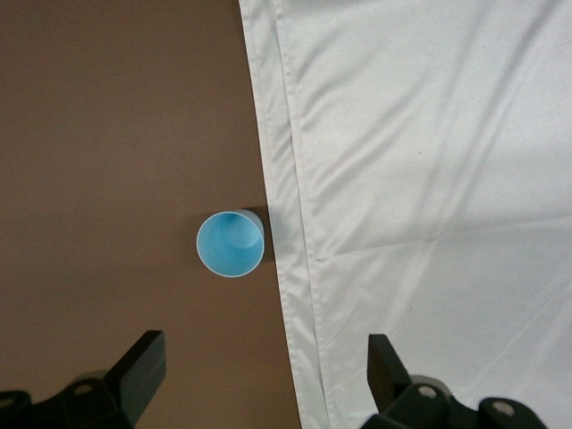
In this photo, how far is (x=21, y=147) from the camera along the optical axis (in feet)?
1.506

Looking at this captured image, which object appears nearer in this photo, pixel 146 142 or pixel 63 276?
pixel 146 142

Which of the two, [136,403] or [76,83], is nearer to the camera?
[136,403]

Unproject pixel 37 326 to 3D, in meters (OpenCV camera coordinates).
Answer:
(-0.370, 0.159, 0.505)

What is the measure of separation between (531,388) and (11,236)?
76.8cm

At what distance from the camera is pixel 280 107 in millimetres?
437

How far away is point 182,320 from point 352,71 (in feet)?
1.337

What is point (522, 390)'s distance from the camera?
0.493 m

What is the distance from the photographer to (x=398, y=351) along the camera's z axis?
48.9 centimetres

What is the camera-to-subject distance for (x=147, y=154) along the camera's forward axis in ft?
1.494

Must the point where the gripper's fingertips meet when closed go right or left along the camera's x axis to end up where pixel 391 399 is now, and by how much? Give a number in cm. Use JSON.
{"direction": "right", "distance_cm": 4.5}

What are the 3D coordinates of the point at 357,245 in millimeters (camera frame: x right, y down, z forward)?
(91, 36, 465)

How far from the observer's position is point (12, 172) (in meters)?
0.465

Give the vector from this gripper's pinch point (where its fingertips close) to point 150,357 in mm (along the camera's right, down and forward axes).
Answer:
(-45, -7, -28)

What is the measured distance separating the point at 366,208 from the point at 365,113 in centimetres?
12.1

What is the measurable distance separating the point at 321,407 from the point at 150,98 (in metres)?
0.494

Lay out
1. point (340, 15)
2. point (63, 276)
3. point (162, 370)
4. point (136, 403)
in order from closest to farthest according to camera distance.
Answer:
point (136, 403)
point (162, 370)
point (340, 15)
point (63, 276)

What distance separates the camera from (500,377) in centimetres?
49.1

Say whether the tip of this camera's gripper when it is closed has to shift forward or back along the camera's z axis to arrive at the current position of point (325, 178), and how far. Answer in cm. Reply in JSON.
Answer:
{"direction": "forward", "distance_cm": 28.7}

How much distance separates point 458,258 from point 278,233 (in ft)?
0.799

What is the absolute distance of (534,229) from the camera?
452 millimetres

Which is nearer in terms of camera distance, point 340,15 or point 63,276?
point 340,15

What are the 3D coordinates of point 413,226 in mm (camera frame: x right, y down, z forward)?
(165, 11, 457)

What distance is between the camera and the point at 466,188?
446 millimetres

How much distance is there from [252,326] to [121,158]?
0.292 metres

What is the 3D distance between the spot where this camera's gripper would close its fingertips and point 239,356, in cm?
37.1

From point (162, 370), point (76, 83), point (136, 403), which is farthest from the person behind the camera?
point (76, 83)
